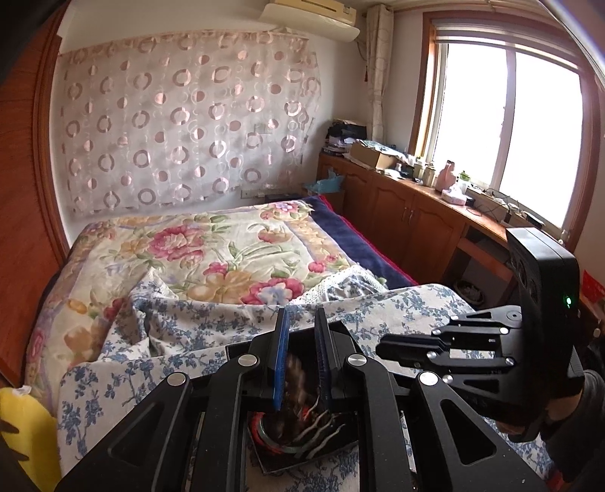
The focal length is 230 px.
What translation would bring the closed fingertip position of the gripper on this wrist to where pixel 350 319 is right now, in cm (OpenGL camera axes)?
(6.9, -5.5, -19.3)

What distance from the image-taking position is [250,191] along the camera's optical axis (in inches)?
78.78

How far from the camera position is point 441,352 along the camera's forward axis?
142 millimetres

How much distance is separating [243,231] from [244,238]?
69mm

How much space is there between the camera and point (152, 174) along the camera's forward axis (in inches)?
58.68

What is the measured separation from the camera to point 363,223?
1786 millimetres

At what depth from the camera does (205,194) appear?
182.0cm

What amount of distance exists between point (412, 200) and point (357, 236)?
1.769ft

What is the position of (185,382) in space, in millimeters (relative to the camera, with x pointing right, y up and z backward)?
(-39, -42, -63)

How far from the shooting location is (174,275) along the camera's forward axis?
2.487ft

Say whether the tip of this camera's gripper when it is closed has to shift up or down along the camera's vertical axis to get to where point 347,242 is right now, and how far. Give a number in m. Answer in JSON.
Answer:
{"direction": "up", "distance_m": 0.110}

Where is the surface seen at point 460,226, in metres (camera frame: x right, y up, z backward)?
(0.884, 0.174, -1.080)

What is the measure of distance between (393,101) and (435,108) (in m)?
0.40

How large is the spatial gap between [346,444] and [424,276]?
142.7 cm

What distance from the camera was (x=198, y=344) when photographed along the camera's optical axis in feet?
1.50

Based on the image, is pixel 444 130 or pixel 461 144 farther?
pixel 444 130

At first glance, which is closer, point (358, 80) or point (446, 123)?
point (446, 123)

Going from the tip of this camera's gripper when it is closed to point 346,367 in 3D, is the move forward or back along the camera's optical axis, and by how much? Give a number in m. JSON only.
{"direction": "back", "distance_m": 0.054}

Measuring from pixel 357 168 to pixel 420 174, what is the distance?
1.645ft

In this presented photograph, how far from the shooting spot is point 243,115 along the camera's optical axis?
5.244 feet

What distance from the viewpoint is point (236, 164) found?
5.941 ft

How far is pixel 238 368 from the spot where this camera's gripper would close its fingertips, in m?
0.06

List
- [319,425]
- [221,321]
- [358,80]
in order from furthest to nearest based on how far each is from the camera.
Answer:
[358,80] → [221,321] → [319,425]

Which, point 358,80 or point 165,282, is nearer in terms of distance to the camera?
point 165,282

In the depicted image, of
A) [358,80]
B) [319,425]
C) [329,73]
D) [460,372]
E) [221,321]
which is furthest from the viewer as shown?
[358,80]

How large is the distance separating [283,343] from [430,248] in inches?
57.36

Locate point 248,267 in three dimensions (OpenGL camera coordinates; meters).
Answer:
(-0.199, -0.036, -0.855)
